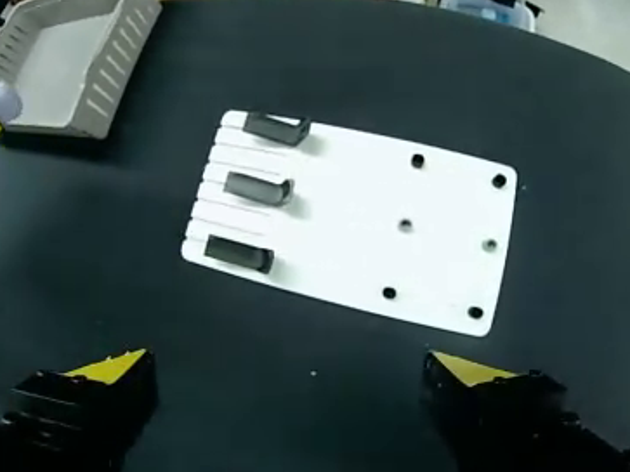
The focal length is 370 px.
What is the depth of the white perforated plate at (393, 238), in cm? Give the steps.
Real span ≈ 16.0 cm
Edge pixels: (333, 302), (372, 133)
Span in pixels = √((372 − 333)² + (302 − 133)²) = 173 px
Depth = focal length × real span / span in pixels = 370 × 16.0 / 173 = 34.2 cm
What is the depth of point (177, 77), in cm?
40.5
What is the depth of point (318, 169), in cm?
33.8
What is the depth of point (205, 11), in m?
0.420
